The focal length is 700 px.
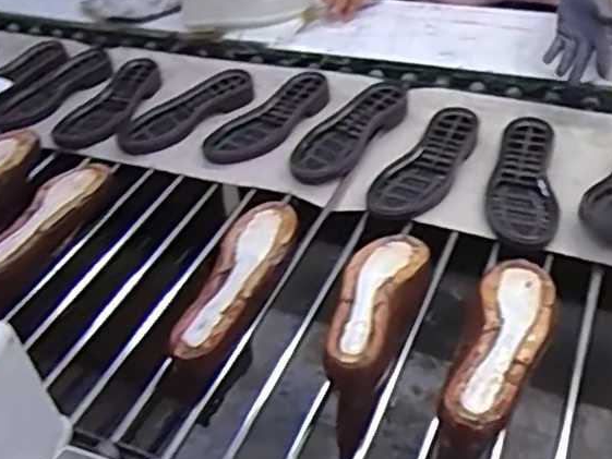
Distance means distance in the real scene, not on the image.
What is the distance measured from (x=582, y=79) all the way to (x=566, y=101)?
69 mm

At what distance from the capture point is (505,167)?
3.249 feet

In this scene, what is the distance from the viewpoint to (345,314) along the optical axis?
28.65 inches

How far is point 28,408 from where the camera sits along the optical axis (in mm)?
610

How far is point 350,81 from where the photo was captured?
4.052 ft

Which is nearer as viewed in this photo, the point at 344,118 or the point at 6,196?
the point at 6,196

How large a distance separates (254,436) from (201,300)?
9.47 inches

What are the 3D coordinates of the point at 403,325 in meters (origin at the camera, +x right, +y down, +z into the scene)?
(0.103, 0.102, 0.747)

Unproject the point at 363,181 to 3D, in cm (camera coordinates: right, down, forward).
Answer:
(8.2, -6.8, 99.8)

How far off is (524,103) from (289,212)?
1.685 ft

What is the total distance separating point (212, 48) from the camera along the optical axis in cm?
138.4

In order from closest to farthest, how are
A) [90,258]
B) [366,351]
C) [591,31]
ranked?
[366,351], [90,258], [591,31]

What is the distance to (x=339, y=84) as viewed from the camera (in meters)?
1.213

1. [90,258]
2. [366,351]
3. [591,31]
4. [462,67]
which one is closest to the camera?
[366,351]

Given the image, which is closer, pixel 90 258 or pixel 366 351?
pixel 366 351

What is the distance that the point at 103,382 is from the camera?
77.2 centimetres

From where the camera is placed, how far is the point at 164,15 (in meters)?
1.491

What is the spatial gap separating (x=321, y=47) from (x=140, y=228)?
0.549 m

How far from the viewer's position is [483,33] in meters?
1.345

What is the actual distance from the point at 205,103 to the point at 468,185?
1.560 feet

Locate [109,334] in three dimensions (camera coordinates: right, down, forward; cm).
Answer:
(-23.6, 12.6, 83.5)

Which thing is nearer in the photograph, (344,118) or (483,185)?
(483,185)

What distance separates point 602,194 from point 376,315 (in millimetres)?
384
